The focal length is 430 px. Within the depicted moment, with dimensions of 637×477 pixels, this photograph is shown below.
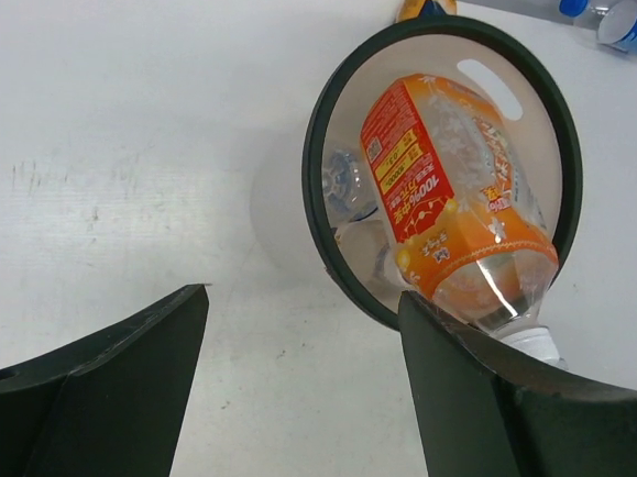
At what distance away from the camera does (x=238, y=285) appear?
0.459 meters

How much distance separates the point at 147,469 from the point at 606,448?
0.310ft

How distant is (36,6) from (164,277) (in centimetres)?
27.8

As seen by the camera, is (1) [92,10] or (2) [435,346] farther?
(1) [92,10]

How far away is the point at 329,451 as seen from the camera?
0.491 m

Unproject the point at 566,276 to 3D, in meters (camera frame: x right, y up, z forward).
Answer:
(0.357, -0.055, 0.621)

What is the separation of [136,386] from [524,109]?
298mm

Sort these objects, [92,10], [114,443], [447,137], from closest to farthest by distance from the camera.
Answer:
[114,443], [447,137], [92,10]

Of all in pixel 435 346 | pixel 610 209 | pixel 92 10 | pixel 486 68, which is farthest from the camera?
pixel 610 209

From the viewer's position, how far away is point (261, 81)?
471 mm

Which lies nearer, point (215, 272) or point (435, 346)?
point (435, 346)

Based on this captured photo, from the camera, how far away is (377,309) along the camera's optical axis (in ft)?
0.778

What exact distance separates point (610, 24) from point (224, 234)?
61.8cm

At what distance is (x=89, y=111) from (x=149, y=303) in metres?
0.194

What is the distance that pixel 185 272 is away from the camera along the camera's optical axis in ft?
1.446

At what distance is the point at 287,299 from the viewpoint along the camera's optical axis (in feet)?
1.567

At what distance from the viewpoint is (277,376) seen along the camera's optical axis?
0.472m

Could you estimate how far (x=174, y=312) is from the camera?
117mm

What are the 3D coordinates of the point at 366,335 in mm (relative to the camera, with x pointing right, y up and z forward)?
(57, -115, 510)

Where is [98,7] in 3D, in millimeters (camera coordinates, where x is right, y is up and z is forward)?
(-213, 224, 417)

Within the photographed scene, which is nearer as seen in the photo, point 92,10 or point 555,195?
point 555,195

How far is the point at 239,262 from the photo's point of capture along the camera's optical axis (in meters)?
0.460

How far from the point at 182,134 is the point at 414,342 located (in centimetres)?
38.2
